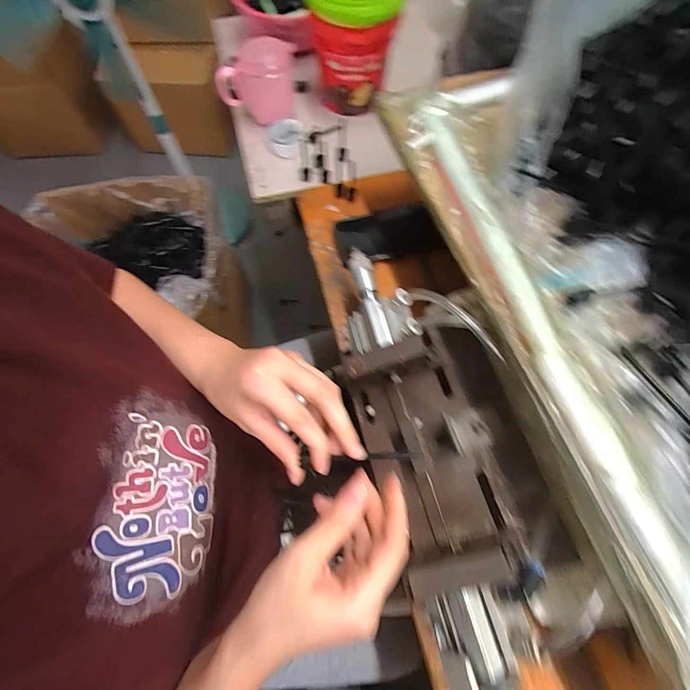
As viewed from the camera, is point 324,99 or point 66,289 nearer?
point 66,289

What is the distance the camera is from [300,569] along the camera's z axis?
21.1 centimetres

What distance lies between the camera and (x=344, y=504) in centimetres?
23.1

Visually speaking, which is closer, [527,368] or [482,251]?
[527,368]

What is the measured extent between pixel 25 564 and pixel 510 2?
0.607 meters

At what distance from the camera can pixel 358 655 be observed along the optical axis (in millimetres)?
467

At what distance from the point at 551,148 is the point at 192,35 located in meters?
1.099

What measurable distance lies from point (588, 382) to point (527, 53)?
27.9 centimetres

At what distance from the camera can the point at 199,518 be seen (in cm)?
26.0

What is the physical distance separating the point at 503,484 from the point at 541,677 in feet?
0.554

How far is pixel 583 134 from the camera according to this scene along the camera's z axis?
311 mm

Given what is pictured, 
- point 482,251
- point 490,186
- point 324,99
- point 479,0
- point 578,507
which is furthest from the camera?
point 324,99

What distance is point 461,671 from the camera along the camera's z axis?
0.242 m

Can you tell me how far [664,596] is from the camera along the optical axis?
198mm

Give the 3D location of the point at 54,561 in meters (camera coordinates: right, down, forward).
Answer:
(-0.145, 0.108, 0.174)

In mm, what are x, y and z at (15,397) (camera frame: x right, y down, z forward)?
(-171, 27, 181)

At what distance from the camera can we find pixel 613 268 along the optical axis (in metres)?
0.284

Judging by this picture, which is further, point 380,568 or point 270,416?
point 270,416

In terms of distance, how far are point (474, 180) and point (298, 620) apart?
0.369 m

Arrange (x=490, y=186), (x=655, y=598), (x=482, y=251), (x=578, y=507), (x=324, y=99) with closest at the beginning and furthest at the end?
(x=655, y=598)
(x=578, y=507)
(x=482, y=251)
(x=490, y=186)
(x=324, y=99)

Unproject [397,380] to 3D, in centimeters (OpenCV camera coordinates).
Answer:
(5.0, 3.4, 33.7)

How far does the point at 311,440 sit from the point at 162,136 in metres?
1.185

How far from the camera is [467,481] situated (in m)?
0.326
